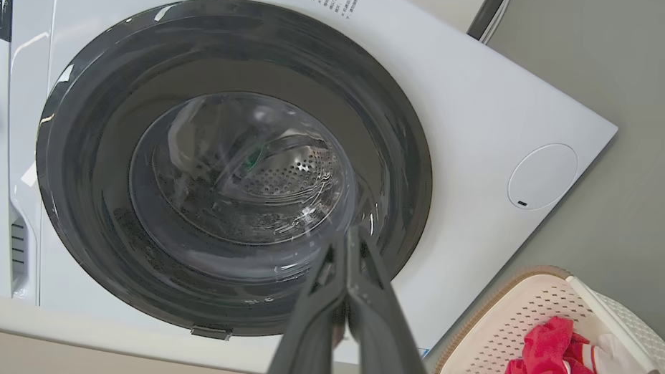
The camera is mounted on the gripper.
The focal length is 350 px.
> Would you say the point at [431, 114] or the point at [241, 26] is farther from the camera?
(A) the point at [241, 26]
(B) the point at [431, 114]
(B) the point at [431, 114]
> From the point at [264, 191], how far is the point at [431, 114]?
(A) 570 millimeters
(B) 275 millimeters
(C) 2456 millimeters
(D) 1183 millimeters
(B) 275 millimeters
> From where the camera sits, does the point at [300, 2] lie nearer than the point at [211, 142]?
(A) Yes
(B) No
(A) Yes
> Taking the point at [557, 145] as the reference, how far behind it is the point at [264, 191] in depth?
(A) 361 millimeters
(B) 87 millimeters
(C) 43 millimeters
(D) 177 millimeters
(B) 87 millimeters
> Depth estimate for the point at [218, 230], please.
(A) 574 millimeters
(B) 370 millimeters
(A) 574 millimeters
